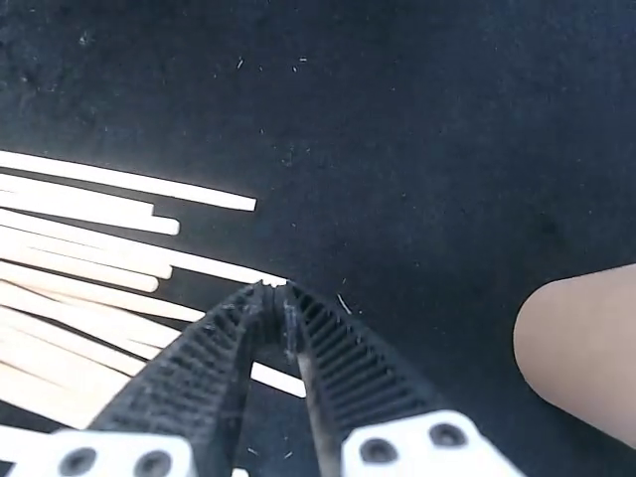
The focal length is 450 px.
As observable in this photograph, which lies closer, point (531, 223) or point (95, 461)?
point (95, 461)

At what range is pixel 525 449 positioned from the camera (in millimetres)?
171

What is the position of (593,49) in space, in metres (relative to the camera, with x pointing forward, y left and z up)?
(0.196, -0.122, 0.080)

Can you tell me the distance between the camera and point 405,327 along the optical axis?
0.17 meters

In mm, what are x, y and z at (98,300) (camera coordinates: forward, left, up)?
(165, 78, -25)

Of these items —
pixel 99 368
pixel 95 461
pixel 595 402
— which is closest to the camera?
pixel 95 461

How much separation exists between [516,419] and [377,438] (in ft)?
0.40

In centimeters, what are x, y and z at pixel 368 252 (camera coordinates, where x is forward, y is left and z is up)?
(17.6, -2.2, -0.8)

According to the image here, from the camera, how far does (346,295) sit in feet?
0.57

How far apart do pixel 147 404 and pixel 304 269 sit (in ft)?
0.31

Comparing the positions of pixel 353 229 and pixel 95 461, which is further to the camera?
pixel 353 229

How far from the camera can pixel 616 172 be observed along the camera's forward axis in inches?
7.43

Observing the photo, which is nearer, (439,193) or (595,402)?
(595,402)

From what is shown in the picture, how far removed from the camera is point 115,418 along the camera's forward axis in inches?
3.20

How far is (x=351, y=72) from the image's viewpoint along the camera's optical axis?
187 millimetres

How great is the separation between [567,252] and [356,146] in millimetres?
95

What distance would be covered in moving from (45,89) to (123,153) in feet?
0.13

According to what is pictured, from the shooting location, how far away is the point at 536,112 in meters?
0.19

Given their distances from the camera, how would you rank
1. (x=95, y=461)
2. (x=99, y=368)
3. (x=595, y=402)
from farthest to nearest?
(x=99, y=368) > (x=595, y=402) > (x=95, y=461)

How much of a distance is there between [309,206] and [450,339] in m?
0.07

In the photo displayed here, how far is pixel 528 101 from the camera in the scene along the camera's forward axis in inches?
7.50

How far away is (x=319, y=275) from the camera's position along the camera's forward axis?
0.17m

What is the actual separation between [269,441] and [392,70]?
153mm
